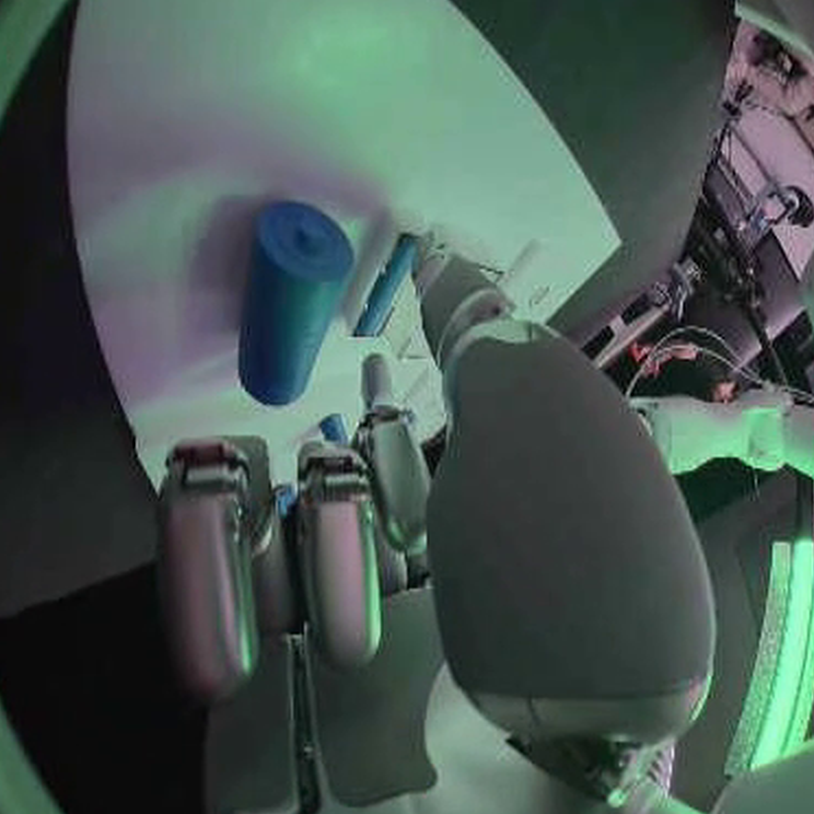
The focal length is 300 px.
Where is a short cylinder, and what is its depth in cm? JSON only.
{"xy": [287, 296], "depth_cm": 7.8}
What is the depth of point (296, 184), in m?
0.080
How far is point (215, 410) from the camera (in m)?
0.128
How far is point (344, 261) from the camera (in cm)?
9.0
